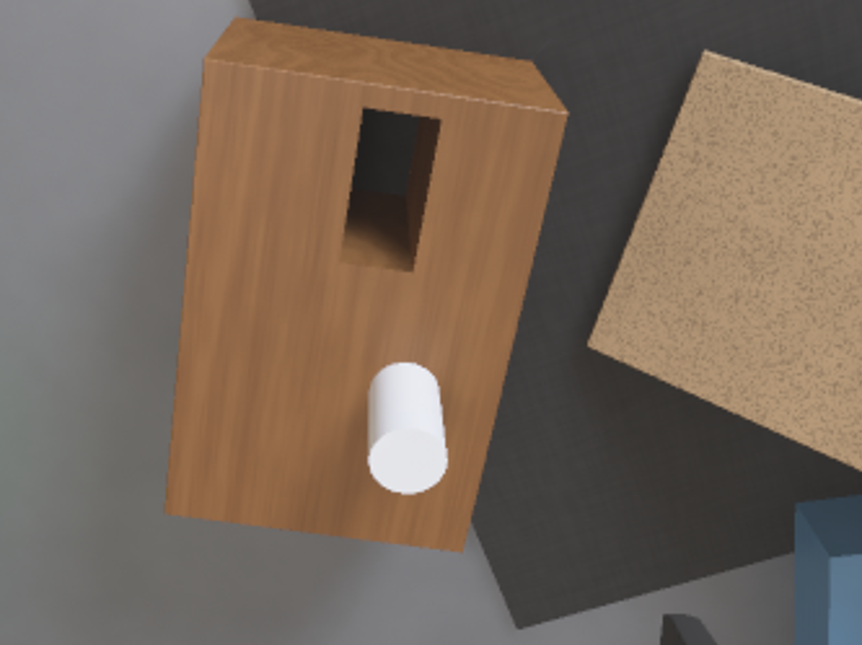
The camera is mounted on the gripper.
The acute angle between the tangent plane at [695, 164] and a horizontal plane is 28 degrees.
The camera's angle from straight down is 28 degrees.
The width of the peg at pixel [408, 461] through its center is 1 in.
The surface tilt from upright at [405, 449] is 90 degrees.
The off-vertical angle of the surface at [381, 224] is 0 degrees.
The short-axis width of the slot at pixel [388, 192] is 1 in.
